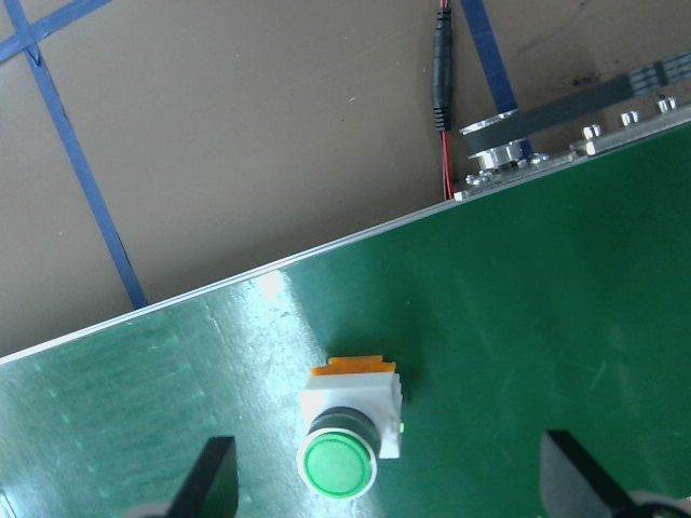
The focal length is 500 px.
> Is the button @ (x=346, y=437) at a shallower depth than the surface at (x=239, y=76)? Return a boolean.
True
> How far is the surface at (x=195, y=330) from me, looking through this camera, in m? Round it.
The surface at (x=195, y=330) lies at roughly 0.24m from the camera.
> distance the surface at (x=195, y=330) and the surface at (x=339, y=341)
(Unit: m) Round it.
Straight-line distance, the surface at (x=195, y=330) to the surface at (x=339, y=341): 0.07m.
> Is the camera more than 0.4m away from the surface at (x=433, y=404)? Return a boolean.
False
